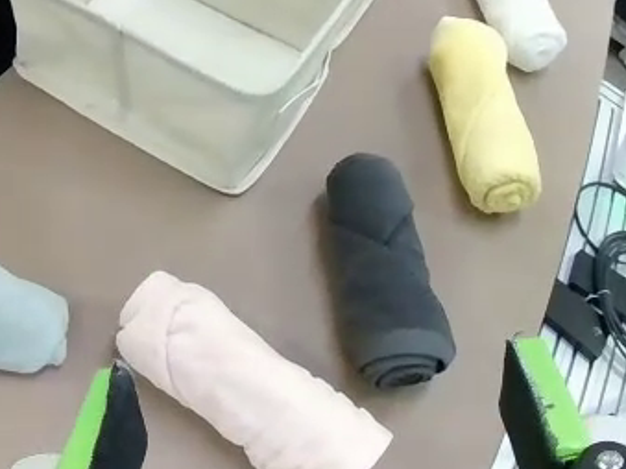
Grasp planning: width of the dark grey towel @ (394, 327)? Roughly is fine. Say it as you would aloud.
eight centimetres
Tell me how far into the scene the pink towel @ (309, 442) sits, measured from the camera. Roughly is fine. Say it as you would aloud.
forty-four centimetres
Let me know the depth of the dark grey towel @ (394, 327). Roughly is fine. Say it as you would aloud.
fifty centimetres
